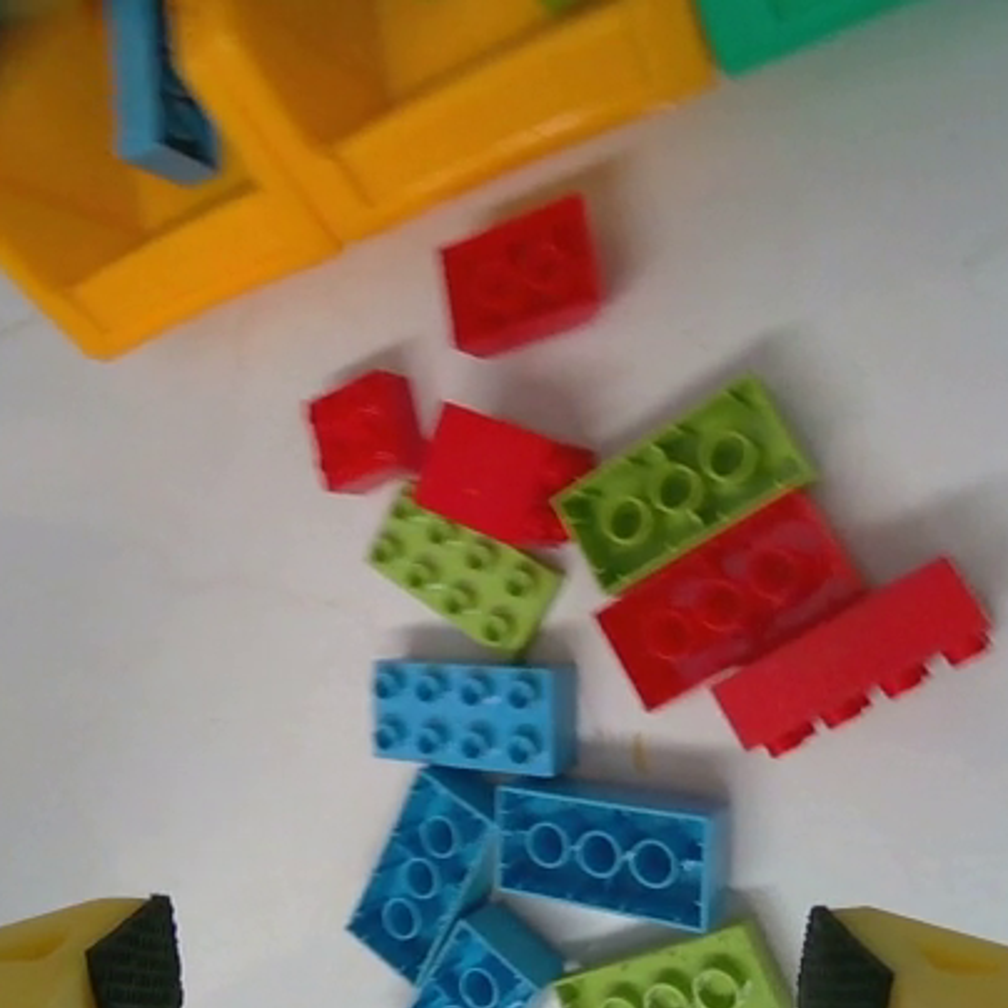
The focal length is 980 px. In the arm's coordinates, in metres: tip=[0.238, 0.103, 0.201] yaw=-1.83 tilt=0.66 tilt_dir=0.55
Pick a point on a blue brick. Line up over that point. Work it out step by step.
Blue brick: at (160, 86)
Going straight down, the gripper lands at: (820, 722)
Offset right in the image ~ -0.224 m
Offset up in the image ~ 0.205 m
Image right, in the arm's axes = (cos(yaw), sin(yaw)) = (cos(-1.83), sin(-1.83)) = (-0.256, -0.967)
Image up, in the arm's axes = (-sin(yaw), cos(yaw)) = (0.967, -0.256)
Move = offset right * image right + offset up * image up = -0.224 * (-0.256, -0.967) + 0.205 * (0.967, -0.256) = (0.256, 0.164) m
New position = tip + move = (0.238, 0.103) + (0.256, 0.164) = (0.494, 0.267) m
Length of the move = sqrt(0.256**2 + 0.164**2) = 0.304 m
Lined up before the move (within 0.02 m)? 0.304 >= 0.02, so no
